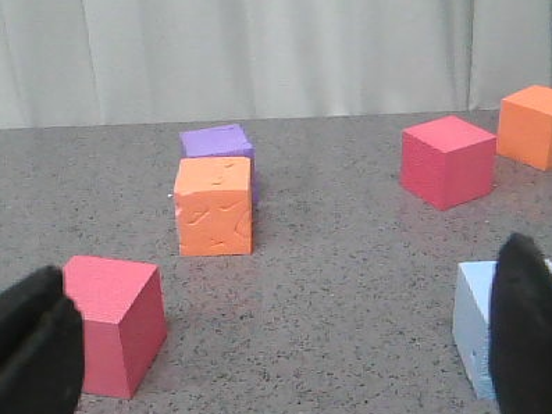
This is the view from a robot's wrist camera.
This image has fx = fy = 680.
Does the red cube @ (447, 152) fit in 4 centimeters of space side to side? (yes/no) no
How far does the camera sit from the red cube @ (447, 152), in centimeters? 59.4
